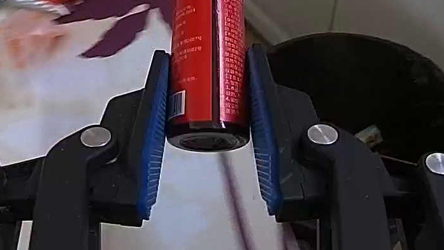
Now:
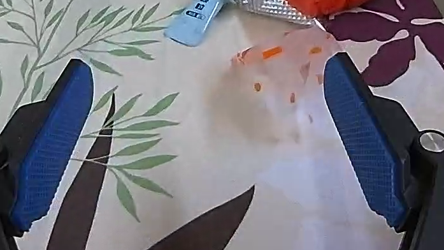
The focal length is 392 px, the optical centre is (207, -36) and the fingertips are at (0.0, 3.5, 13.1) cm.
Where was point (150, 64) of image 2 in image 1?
out of view
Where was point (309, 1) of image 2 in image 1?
out of view
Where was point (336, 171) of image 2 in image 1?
[54, 127]
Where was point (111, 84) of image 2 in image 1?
out of view
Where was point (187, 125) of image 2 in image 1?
out of view
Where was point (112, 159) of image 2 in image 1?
out of view
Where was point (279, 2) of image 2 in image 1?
out of view
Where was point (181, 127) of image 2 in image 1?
out of view
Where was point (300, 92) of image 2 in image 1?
[38, 67]
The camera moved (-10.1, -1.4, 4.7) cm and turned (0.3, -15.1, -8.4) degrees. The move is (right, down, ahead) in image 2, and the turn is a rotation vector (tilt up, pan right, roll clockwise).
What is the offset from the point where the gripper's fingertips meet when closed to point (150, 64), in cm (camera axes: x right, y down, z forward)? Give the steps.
Match in image 1: out of view, so can't triangulate
Estimated depth: about 22.0 cm
Right of the camera = (x - centre x) * depth / focal length = (150 - 207) * 22.0 / 392 = -3.2 cm
Down from the camera = (y - centre y) * depth / focal length = (64 - (-36)) * 22.0 / 392 = 5.6 cm
Offset = (right, down, depth) - fingertips = (-3.2, 5.6, 22.0) - (0.0, 3.5, 13.1) = (-3.2, 2.1, 8.9) cm
Between the fingers? no
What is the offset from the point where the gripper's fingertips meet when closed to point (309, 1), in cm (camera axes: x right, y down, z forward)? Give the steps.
Match in image 1: out of view, so can't triangulate
Estimated depth: about 21.5 cm
Right of the camera = (x - centre x) * depth / focal length = (309 - 207) * 21.5 / 392 = 5.6 cm
Down from the camera = (y - centre y) * depth / focal length = (1 - (-36)) * 21.5 / 392 = 2.0 cm
Offset = (right, down, depth) - fingertips = (5.6, 2.0, 21.5) - (0.0, 3.5, 13.1) = (5.6, -1.5, 8.4) cm
Between the fingers? no
